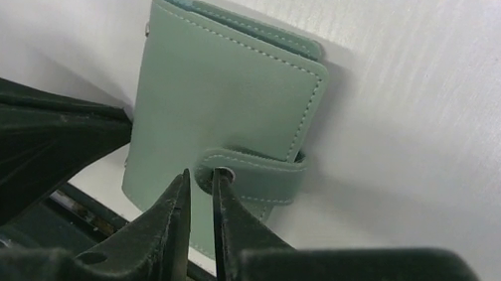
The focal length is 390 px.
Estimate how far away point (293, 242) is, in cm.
17.7
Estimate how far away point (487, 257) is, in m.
0.138
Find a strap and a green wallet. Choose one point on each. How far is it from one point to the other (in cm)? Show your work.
Strap: pixel (264, 180), depth ≈ 14.9 cm
Green wallet: pixel (231, 87), depth ≈ 14.7 cm
Gap in the image plane ≈ 3.7 cm
Depth gap = 14.9 - 14.7 = 0.2 cm
Distance = sqrt(gap in the image plane^2 + depth gap^2) = sqrt(3.7^2 + 0.2^2) = 3.7 cm
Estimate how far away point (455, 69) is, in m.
0.125
